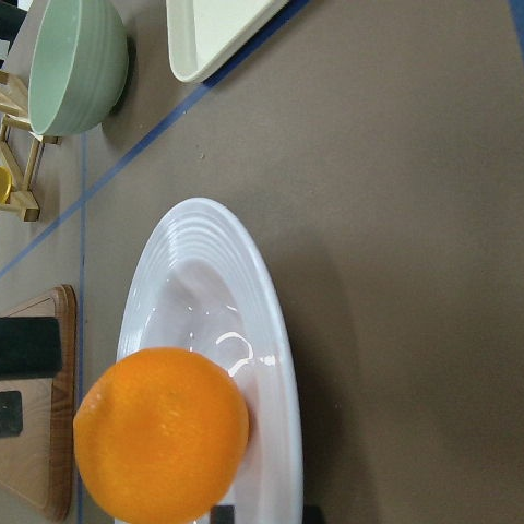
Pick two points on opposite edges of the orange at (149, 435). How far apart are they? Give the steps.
Physical size ≈ 7.2 cm
Endpoints: (74, 435), (247, 435)
Size in pixels = 247 − 74 = 173 px
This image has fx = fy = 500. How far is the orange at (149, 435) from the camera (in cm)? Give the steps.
Depth = focal length × physical size ÷ size in pixels = 500 × 7.2 ÷ 173 = 20.8 cm
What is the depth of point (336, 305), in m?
0.219
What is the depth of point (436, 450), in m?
0.176
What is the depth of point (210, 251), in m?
0.232
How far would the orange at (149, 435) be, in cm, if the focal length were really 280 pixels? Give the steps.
Depth = focal length × physical size ÷ size in pixels = 280 × 7.2 ÷ 173 = 11.7 cm
